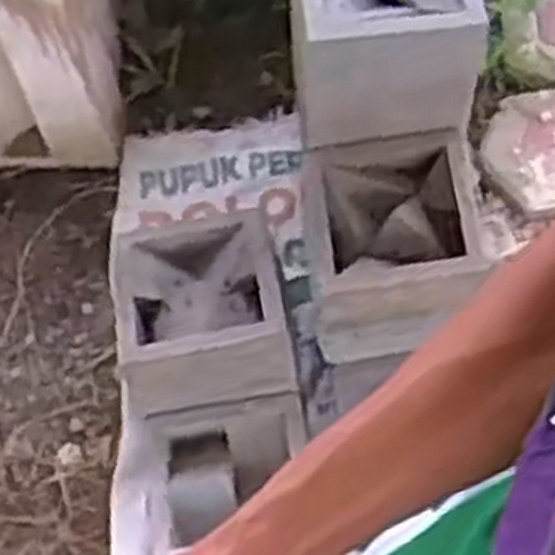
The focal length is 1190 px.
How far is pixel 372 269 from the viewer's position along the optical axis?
4.482 feet

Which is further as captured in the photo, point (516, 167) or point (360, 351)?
point (516, 167)

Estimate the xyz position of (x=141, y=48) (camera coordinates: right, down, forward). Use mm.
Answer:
(-211, -356, 1860)

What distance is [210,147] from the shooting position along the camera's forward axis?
1.784 meters

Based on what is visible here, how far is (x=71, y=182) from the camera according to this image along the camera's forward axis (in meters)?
1.801

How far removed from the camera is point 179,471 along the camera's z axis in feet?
5.099

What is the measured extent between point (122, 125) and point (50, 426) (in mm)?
442

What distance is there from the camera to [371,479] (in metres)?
0.564

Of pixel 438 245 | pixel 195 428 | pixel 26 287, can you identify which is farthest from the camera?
pixel 26 287

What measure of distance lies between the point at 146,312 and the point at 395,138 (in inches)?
14.86

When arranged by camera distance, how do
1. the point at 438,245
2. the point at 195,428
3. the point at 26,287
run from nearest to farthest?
the point at 438,245
the point at 195,428
the point at 26,287

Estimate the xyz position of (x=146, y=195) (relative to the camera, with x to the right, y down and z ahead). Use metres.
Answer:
(-0.191, -0.120, 1.760)

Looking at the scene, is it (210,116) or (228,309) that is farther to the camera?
(210,116)

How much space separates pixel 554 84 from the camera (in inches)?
67.86

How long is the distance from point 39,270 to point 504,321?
1293mm

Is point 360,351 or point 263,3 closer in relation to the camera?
point 360,351

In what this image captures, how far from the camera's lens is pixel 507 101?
171.8 cm

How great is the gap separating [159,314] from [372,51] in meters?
0.434

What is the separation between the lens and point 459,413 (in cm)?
54.4

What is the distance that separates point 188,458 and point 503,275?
110.5 centimetres

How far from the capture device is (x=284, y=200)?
174.1 centimetres

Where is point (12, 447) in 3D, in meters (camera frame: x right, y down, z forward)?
(-0.349, 0.224, 1.635)

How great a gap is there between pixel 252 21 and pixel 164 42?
17.7 cm
